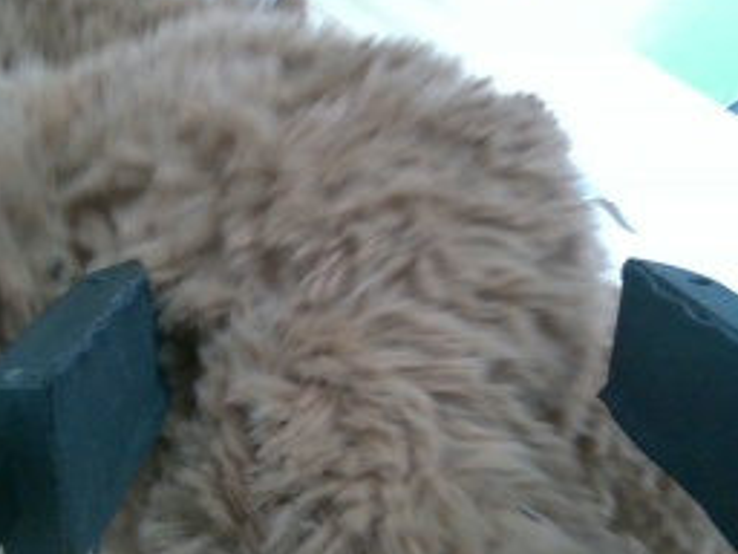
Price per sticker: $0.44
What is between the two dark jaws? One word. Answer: Fur
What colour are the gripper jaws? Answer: The gripper jaws are a dark, blackish blue-grey.
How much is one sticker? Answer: $0.44 per sticker
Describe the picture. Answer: A fluffy brown furry object, possibly a plush toy, sits between two dark gripper jaws with a bright white surface behind it.
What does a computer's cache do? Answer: It keeps frequently used data close at hand so it can be accessed faster.
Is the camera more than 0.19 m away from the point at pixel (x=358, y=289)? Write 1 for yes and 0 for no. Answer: 0
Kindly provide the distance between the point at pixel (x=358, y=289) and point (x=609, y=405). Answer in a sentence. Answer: The estimated distance from point (x=609, y=405) to the point at pixel (x=358, y=289) is 0.040 m.
